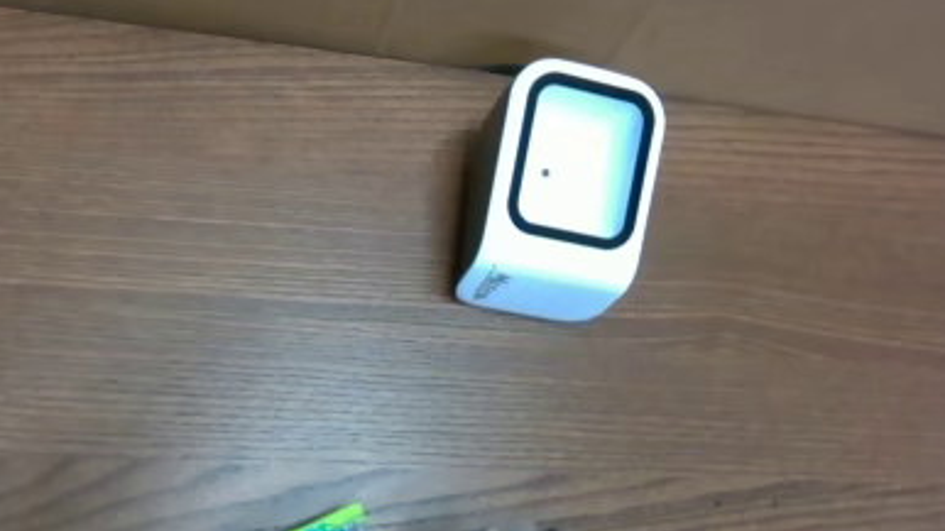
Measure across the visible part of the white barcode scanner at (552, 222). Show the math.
Physical size ≈ 13.8 cm
Endpoints: (535, 317), (583, 64)
Size in the image = √((583 - 535)² + (317 - 64)²) = 258 px
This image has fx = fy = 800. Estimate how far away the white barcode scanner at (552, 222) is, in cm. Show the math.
Depth = focal length × physical size / size in the image = 800 × 13.8 / 258 = 42.8 cm
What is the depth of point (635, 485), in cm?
46.2
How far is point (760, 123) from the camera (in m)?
0.55
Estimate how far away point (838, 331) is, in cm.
51.8
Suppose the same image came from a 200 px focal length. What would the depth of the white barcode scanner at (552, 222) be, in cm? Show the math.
Depth = focal length × physical size / size in the image = 200 × 13.8 / 258 = 10.7 cm
